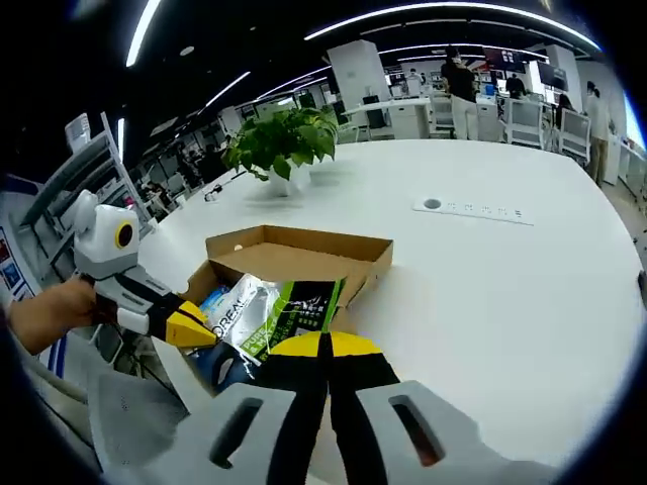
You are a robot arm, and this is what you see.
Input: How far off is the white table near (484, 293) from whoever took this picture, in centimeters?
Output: 23.6cm
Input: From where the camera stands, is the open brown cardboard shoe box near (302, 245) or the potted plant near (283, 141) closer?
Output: the open brown cardboard shoe box
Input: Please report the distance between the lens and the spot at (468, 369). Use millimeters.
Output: 171mm
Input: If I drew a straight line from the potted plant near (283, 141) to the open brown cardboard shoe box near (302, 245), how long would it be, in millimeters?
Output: 340mm
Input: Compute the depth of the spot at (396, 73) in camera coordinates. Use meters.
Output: 4.454m
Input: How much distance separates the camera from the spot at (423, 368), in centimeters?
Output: 19.7cm
